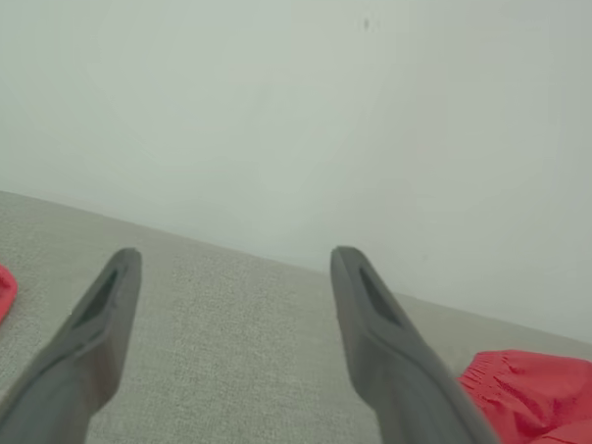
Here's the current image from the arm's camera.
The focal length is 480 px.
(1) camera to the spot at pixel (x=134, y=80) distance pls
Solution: Roughly 586 mm.
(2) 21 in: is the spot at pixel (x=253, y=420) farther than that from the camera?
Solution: No.
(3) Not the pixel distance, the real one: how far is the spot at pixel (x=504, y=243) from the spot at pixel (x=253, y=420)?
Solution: Roughly 522 mm.
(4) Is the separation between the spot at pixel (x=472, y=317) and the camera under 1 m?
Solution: Yes.
